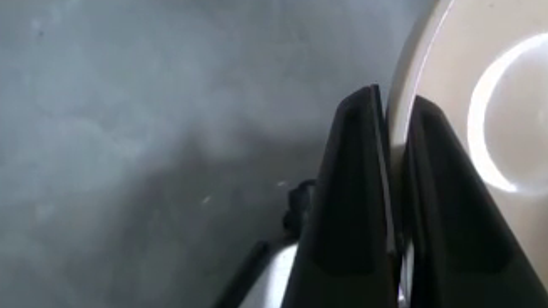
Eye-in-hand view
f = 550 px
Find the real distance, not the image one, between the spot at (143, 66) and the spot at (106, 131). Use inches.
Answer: 3.8 in
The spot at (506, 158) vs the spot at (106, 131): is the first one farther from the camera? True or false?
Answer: false
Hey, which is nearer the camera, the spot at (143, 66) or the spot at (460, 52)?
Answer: the spot at (460, 52)
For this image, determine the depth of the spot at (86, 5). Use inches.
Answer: 28.7 in
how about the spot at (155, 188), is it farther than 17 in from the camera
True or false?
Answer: true
